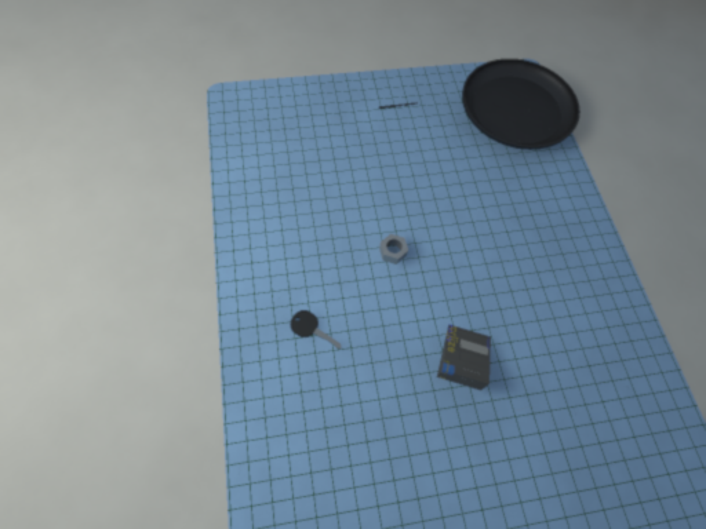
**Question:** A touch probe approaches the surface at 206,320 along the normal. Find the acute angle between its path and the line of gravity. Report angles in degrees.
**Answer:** 0

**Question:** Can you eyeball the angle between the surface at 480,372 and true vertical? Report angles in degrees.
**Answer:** 65

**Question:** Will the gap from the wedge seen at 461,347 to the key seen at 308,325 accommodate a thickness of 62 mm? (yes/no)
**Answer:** yes

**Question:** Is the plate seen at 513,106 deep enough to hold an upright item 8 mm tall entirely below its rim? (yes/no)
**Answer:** yes

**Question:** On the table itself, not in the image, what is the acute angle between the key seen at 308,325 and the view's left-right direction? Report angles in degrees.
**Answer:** 33

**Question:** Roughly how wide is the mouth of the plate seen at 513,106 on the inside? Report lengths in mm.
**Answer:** 137

